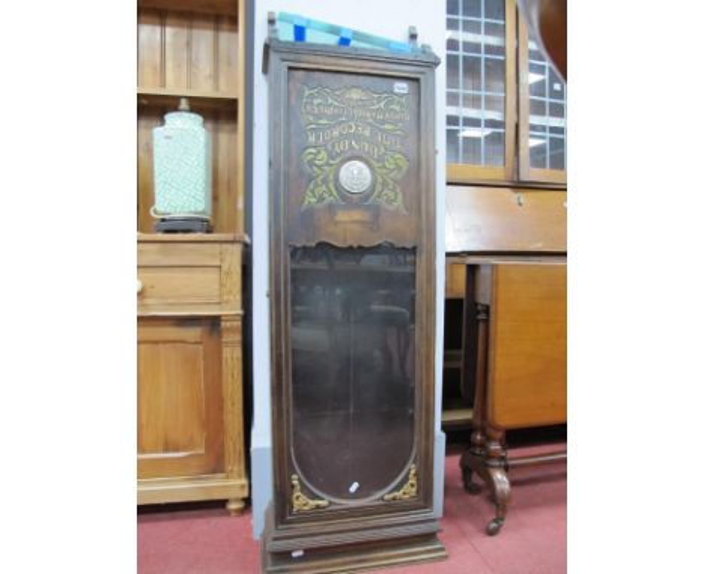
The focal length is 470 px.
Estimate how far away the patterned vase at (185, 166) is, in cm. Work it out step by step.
Opposite edges: (181, 99), (181, 217)
Physical size ≈ 39.4 cm
Apparent size = 217 - 99 = 118 px
Distance = focal length · physical size / apparent size = 470 · 39.4 / 118 = 156.9 cm
